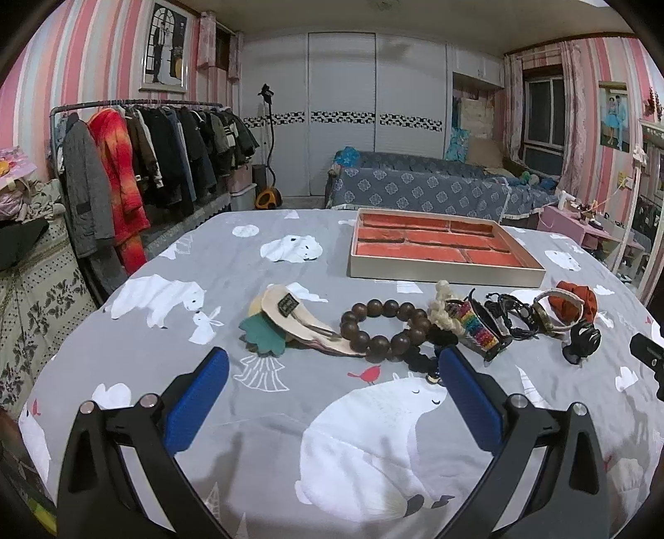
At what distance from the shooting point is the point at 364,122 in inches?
122.47

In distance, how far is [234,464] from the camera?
0.140 meters

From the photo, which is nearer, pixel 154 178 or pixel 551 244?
pixel 551 244

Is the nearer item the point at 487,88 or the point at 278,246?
the point at 278,246

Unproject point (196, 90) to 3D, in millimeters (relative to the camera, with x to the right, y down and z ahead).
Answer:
(-1521, -2041, 2012)

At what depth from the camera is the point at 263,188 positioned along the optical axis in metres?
3.239

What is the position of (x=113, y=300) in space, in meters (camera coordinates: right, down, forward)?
(-0.352, 0.045, 0.297)

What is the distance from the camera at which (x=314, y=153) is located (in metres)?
3.371

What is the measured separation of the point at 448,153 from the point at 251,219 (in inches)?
141.84

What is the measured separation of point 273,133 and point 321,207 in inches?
54.45

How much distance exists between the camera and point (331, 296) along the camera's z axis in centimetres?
33.3

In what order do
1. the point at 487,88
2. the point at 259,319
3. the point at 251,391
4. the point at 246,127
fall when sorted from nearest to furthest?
the point at 251,391 → the point at 259,319 → the point at 246,127 → the point at 487,88

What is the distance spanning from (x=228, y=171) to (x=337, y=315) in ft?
7.655

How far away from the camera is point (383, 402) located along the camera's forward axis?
194 millimetres

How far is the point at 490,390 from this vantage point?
0.067m

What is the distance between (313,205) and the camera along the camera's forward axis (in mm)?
3287

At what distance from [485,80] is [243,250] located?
4229 millimetres

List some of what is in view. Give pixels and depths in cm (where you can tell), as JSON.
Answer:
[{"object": "brown wooden bead bracelet", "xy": [384, 330]}, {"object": "blue sofa", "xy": [415, 183], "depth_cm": 156.4}, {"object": "shallow beige box", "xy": [446, 272], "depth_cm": 34.7}, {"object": "clothes rack", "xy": [137, 166], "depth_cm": 102.4}, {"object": "rainbow hair clip", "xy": [477, 328], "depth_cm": 23.1}]
